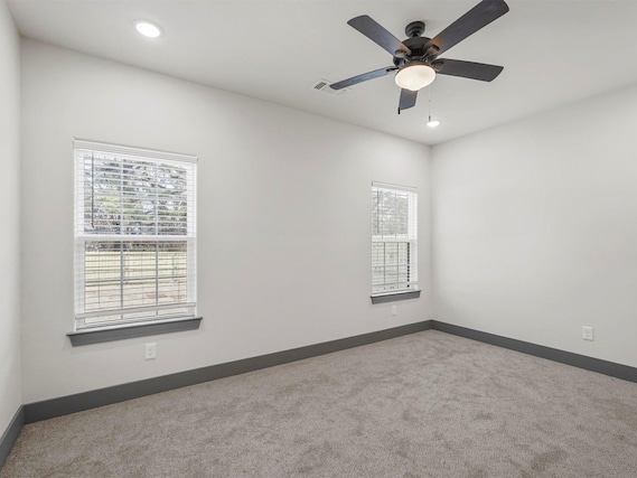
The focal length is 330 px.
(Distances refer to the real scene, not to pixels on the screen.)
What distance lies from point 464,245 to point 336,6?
11.5 feet

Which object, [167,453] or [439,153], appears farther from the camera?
[439,153]

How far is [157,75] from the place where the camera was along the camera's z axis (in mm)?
2889

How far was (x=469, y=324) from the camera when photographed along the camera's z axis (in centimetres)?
447

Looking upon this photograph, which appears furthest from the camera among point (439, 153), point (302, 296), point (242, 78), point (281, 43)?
point (439, 153)

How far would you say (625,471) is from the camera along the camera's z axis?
72.7 inches

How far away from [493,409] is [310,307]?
6.38 ft

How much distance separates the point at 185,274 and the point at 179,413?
113 cm

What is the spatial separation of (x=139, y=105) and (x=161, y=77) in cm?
34

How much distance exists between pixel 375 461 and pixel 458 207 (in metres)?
3.63

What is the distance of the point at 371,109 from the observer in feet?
12.0

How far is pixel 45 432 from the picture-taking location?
2.25 metres

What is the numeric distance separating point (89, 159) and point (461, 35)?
9.18 feet

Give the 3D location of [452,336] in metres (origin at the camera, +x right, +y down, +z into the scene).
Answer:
(1.87, 1.35, 4.56)

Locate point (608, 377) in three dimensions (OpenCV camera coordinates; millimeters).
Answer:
(2784, 1331, 3139)

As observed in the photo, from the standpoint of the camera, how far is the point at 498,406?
8.42 feet

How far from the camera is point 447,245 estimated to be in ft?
15.7

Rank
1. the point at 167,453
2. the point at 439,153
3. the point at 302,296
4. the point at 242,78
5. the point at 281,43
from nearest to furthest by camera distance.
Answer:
the point at 167,453 → the point at 281,43 → the point at 242,78 → the point at 302,296 → the point at 439,153

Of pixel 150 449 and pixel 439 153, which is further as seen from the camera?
pixel 439 153

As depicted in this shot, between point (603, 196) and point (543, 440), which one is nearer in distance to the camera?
point (543, 440)

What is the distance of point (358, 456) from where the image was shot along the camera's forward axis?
6.51 ft

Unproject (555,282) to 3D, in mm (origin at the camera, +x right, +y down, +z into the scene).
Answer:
(2621, 481, 3615)

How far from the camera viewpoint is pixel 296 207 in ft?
12.0
